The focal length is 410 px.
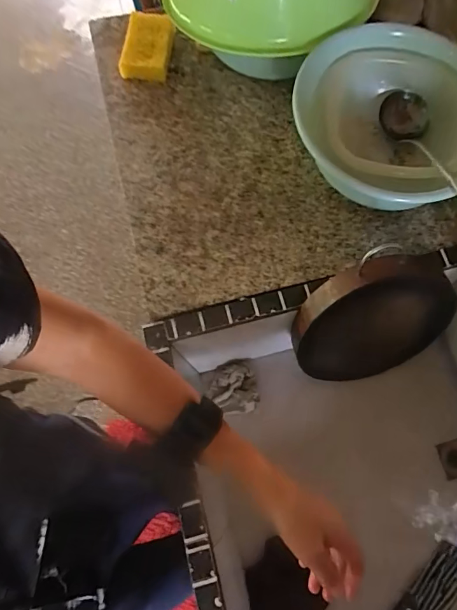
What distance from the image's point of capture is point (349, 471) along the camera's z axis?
2.386ft

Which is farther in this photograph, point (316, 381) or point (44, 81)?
point (44, 81)

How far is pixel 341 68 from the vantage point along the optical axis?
2.125ft

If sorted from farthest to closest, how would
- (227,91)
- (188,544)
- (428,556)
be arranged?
(227,91)
(428,556)
(188,544)

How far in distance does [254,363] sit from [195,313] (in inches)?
8.45

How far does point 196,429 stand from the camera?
370 mm

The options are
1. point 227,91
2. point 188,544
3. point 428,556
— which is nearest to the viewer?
point 188,544

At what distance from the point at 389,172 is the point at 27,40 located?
5.643 feet

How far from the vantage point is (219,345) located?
0.652m

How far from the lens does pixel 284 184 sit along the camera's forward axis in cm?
67.6

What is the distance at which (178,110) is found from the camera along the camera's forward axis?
749 millimetres

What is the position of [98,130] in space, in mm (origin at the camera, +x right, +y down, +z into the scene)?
(-435, -597, 1612)

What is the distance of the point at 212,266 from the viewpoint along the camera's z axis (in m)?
0.633

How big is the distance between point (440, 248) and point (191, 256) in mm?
379

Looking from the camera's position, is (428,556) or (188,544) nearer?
(188,544)

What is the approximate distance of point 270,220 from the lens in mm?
656

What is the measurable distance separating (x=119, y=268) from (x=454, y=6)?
1109mm

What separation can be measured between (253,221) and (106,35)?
19.16 inches

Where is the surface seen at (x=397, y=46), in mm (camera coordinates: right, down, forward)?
(267, -389, 646)

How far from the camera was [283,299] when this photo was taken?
0.602 metres

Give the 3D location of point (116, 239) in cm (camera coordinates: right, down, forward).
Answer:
(-35.5, -20.0, 146.9)

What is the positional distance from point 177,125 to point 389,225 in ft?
1.272
